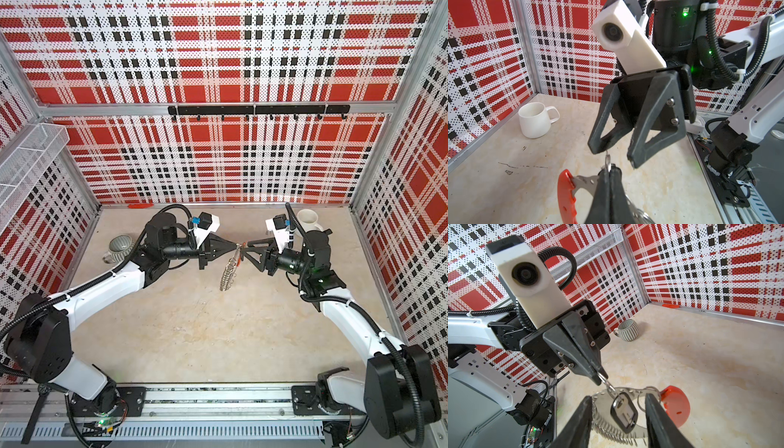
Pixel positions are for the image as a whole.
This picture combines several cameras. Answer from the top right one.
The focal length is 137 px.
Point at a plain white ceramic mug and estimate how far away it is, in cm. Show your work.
Location: (533, 119)
Endpoints: (537, 102), (542, 136)
Apparent size = √((542 - 537)² + (136 - 102)²) = 34 px
True size ≈ 11.3 cm
Depth = focal length × true size / apparent size = 137 × 11.3 / 34 = 45.5 cm
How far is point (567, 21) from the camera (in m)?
0.57
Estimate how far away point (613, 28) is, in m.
0.13
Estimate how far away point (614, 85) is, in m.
0.17
